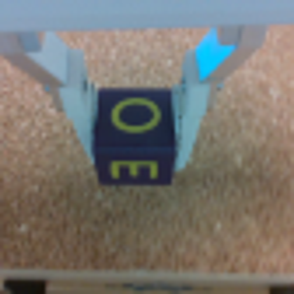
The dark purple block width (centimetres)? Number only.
3.4
